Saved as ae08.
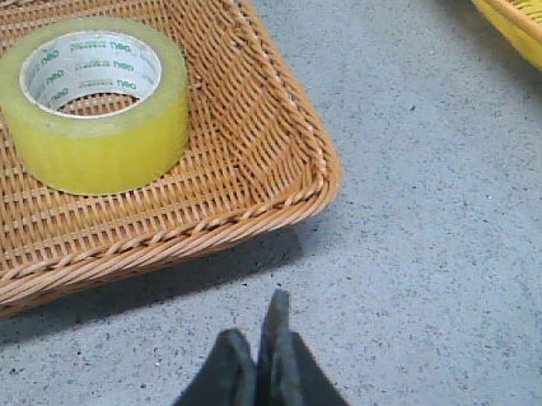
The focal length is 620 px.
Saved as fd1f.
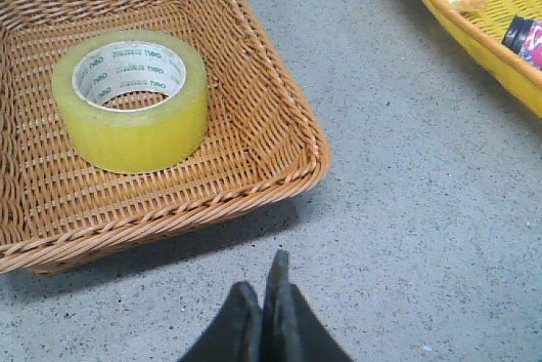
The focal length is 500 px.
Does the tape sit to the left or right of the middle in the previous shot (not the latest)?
left
